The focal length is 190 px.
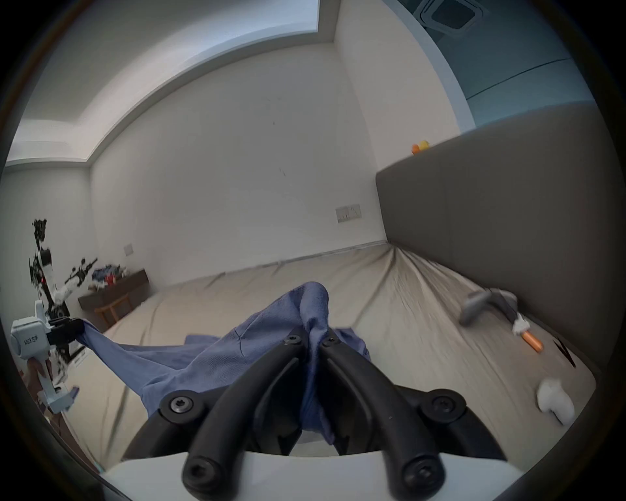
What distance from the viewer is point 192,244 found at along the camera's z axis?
1317 millimetres

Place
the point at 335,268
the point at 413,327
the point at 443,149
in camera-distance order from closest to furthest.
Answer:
1. the point at 413,327
2. the point at 443,149
3. the point at 335,268

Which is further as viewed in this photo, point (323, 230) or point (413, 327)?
point (323, 230)

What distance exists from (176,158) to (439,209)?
5.967 ft

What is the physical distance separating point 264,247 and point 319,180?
63.1 centimetres

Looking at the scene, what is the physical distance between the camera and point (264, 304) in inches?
29.32

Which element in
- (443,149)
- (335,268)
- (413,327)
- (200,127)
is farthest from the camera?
(200,127)

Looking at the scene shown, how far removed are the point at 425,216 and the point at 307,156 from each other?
90.0 cm

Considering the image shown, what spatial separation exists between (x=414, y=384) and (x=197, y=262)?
1.605m

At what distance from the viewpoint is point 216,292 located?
3.257ft

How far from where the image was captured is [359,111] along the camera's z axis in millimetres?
1127

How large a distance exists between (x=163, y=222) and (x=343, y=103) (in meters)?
1.769

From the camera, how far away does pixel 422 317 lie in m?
0.436

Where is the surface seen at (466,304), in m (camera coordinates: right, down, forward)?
(0.376, 0.131, 0.340)

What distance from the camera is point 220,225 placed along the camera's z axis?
4.248ft

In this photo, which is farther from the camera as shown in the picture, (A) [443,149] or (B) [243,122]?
(B) [243,122]

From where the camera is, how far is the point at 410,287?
1.964 feet

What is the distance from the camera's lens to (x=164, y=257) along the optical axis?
132.9cm

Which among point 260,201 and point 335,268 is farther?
point 260,201

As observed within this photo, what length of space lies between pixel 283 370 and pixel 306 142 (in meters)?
1.391

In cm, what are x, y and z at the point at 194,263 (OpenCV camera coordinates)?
(-99.7, 10.6, 135.5)

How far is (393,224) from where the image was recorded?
1.088m

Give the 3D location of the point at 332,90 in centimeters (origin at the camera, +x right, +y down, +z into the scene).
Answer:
(15.3, -124.6, 107.9)
